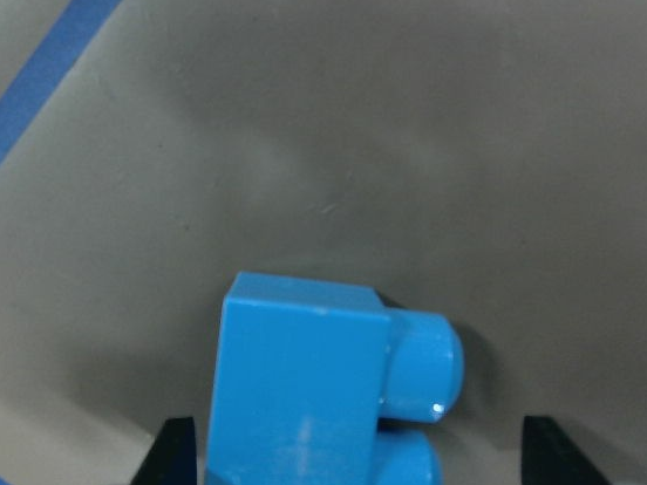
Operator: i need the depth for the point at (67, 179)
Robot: 14.3 cm
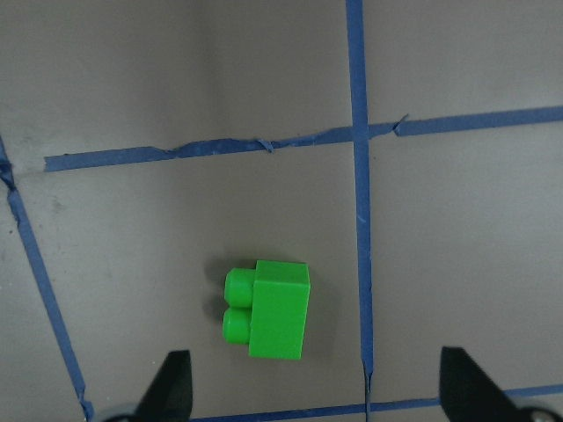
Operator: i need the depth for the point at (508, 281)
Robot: 31.1 cm
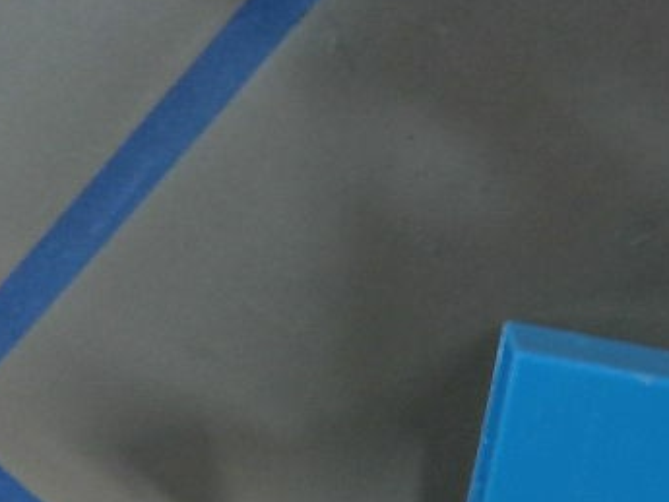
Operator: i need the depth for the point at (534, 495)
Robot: 13.8 cm
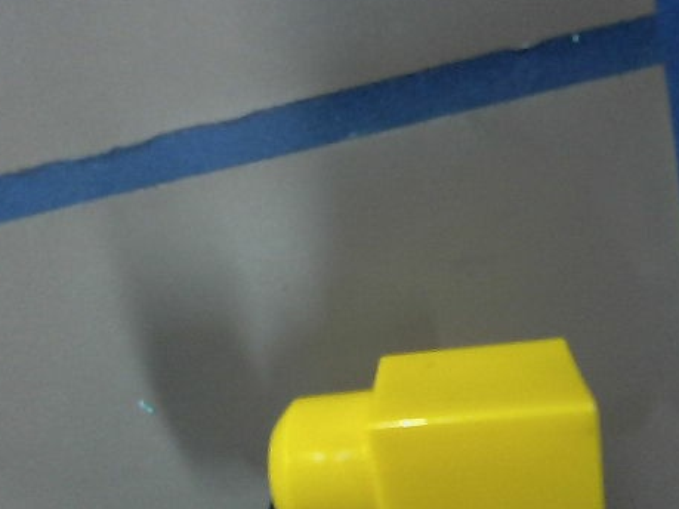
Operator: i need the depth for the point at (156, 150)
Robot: 15.2 cm
